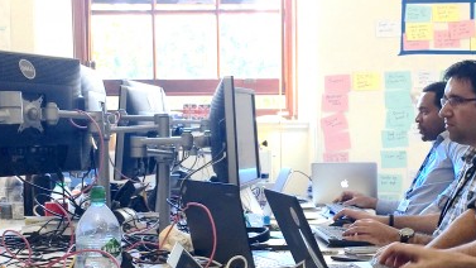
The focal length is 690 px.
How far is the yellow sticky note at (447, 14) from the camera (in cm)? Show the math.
Edges: (432, 13), (461, 13)
Actual span ≈ 16.0 cm
Span in the image = 461 - 432 = 29 px
Depth = focal length · actual span / span in the image = 690 · 16.0 / 29 = 380.7 cm
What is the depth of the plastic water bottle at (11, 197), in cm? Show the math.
Edges: (12, 176), (12, 219)
Actual span ≈ 17.2 cm
Span in the image = 219 - 176 = 43 px
Depth = focal length · actual span / span in the image = 690 · 17.2 / 43 = 276.0 cm
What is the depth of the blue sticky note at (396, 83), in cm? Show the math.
Edges: (383, 81), (412, 81)
Actual span ≈ 16.0 cm
Span in the image = 412 - 383 = 29 px
Depth = focal length · actual span / span in the image = 690 · 16.0 / 29 = 380.7 cm
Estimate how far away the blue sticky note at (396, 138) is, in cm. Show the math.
Edges: (381, 138), (408, 138)
Actual span ≈ 15.6 cm
Span in the image = 408 - 381 = 27 px
Depth = focal length · actual span / span in the image = 690 · 15.6 / 27 = 398.7 cm
